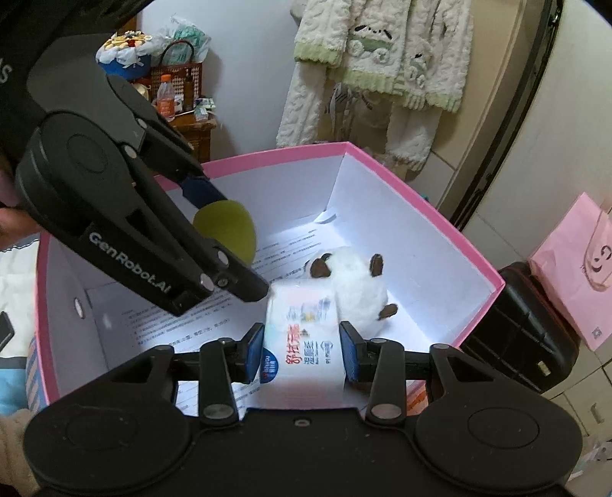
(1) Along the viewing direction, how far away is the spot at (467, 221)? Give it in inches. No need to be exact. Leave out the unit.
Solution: 33
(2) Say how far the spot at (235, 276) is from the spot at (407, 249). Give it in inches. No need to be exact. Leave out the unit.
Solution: 7
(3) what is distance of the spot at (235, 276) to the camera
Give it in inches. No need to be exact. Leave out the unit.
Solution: 5
